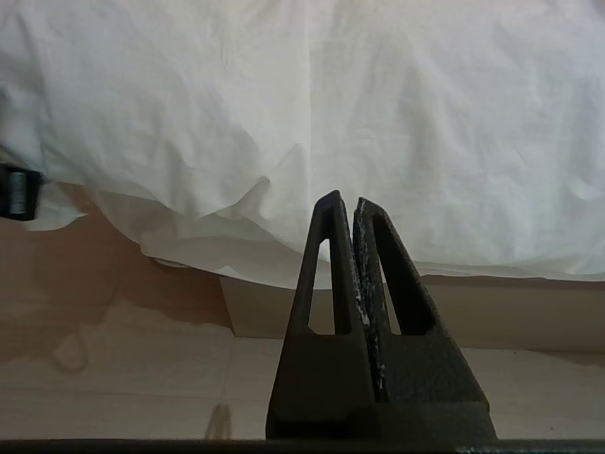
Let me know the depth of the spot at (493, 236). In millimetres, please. 392 millimetres
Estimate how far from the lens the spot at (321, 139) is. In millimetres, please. 380 millimetres
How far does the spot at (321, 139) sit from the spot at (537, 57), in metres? 0.216 metres
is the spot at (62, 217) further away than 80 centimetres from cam no
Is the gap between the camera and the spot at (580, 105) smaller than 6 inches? no
